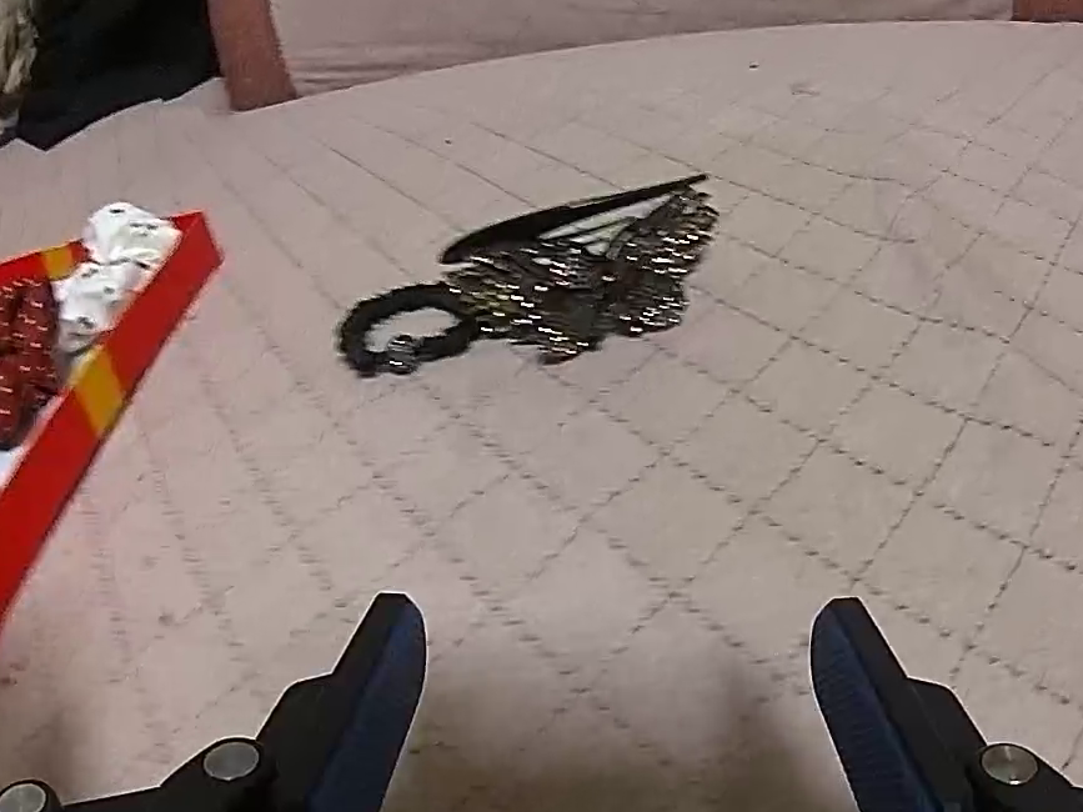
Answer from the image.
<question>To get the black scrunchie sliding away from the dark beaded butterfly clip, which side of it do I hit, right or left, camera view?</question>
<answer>right</answer>
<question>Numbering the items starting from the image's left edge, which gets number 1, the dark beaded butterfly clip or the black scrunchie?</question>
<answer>the black scrunchie</answer>
